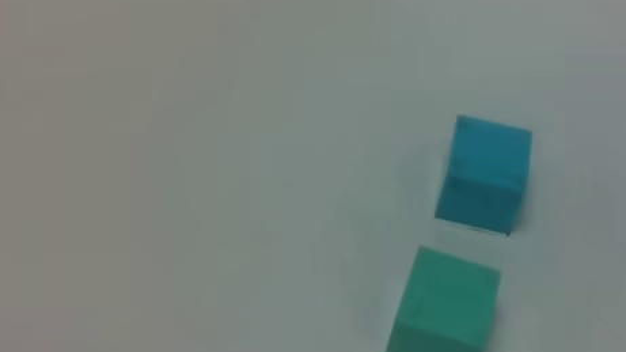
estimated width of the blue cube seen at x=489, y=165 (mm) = 39
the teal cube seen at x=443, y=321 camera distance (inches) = 14.0
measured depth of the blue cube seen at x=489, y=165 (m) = 0.409
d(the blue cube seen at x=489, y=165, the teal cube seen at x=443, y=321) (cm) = 9.2
